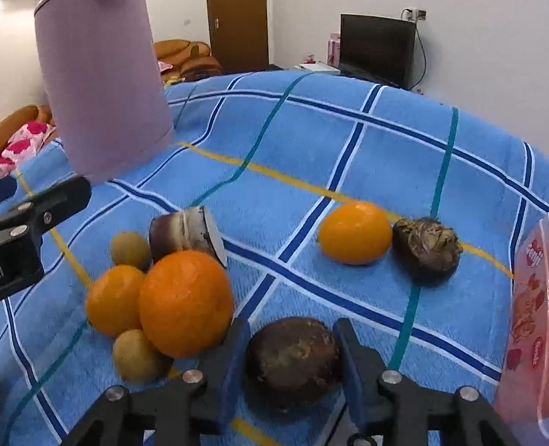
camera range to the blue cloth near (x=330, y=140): 21.4 cm
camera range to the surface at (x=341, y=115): 21.9 cm
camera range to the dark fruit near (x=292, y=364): 8.8 cm
